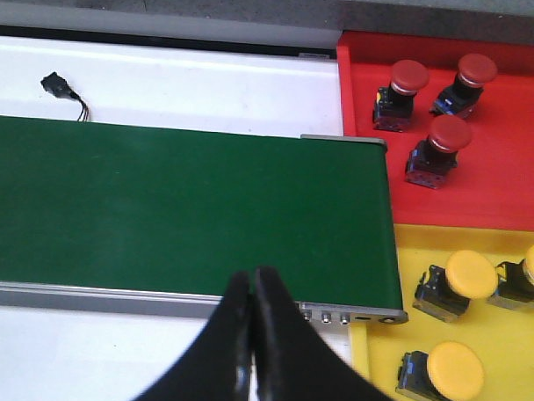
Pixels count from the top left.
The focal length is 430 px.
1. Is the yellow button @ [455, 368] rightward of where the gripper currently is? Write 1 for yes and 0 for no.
1
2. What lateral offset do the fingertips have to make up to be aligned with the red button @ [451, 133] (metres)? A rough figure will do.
0.18 metres to the right
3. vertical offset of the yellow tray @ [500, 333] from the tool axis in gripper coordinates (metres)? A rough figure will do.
0.18 metres down
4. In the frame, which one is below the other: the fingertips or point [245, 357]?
point [245, 357]
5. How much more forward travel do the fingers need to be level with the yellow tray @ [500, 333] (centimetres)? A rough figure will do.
roughly 20 centimetres
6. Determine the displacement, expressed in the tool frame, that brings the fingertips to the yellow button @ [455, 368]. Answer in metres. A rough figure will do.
0.13 metres to the right / 0.14 metres down / 0.12 metres forward
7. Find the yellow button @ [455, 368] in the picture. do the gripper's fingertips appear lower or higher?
higher
